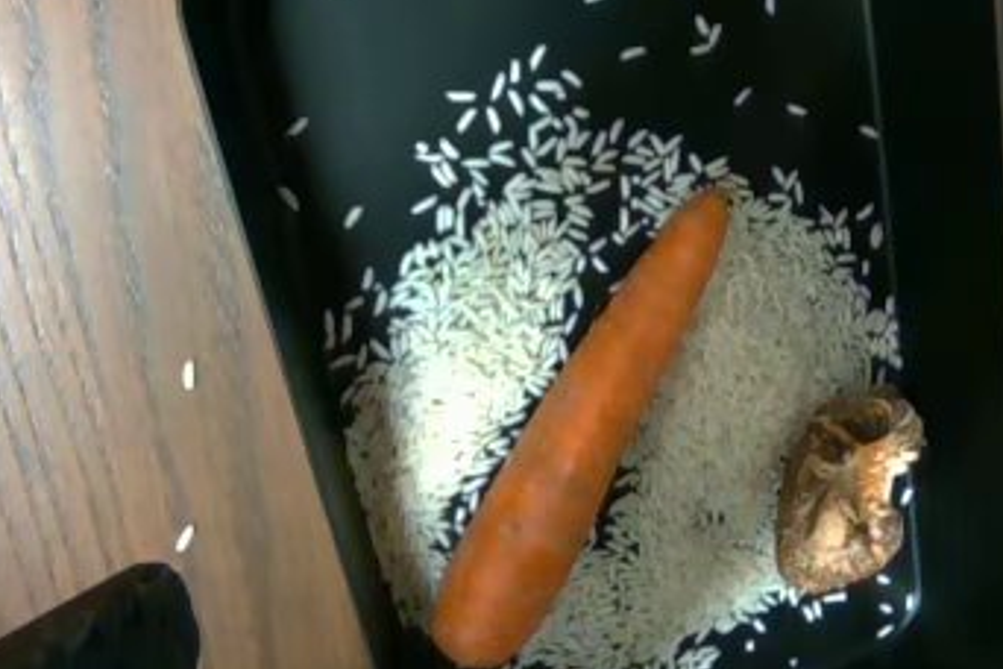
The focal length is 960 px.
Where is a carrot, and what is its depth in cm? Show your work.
Location: (511, 561)
Opposite edges: (459, 664), (705, 191)
Span in pixels = √((705 - 459)² + (664 - 191)²) = 533 px
Physical span ≈ 13.4 cm
Distance from the camera = focal length × physical span / span in pixels = 960 × 13.4 / 533 = 24.1 cm
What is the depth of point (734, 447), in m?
0.279
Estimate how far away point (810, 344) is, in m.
0.283
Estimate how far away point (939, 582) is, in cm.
31.7
